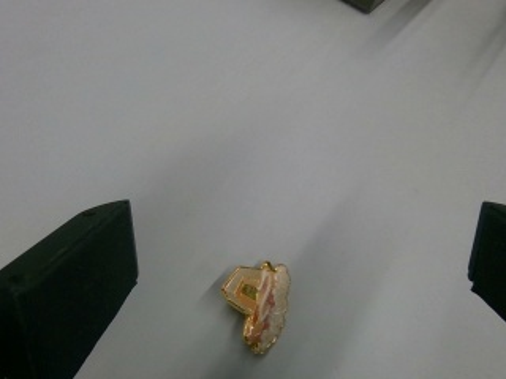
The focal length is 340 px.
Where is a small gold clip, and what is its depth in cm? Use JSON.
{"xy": [258, 307], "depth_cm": 15.0}
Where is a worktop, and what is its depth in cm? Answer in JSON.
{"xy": [253, 119], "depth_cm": 20.8}
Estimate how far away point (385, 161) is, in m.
0.205
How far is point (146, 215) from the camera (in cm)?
17.2
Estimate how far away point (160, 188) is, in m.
0.180
